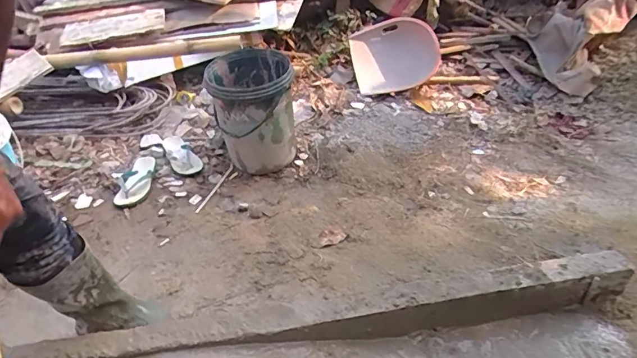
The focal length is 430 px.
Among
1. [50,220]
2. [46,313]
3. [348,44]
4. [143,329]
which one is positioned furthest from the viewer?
[348,44]

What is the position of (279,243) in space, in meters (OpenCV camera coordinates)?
(-0.122, 0.201, 1.339)

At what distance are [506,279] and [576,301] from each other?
0.229 metres

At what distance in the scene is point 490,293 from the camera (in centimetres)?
102.3

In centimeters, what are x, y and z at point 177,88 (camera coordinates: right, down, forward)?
(-69.5, -44.5, 211.5)

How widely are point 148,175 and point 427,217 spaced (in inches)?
40.00

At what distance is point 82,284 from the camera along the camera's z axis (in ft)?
2.840

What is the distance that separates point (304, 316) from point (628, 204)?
129.5 centimetres

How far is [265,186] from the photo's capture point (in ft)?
5.194

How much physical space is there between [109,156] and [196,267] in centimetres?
75.4

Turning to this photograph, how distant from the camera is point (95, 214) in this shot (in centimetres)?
144.6

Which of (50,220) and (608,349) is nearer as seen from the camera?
(50,220)

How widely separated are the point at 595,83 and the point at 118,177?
2.541 meters

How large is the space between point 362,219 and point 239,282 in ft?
1.502

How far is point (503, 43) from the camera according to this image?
2573mm

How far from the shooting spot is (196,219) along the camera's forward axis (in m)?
1.434

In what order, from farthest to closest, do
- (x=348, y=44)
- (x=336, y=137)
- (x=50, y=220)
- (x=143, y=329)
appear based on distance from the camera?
(x=348, y=44) → (x=336, y=137) → (x=143, y=329) → (x=50, y=220)

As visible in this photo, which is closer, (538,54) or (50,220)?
(50,220)

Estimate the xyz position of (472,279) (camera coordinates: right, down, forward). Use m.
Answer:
(0.371, 0.244, 1.035)

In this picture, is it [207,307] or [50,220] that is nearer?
[50,220]

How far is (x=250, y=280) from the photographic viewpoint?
47.19 inches

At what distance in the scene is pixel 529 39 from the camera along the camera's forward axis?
2554mm

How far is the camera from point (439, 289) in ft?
3.315
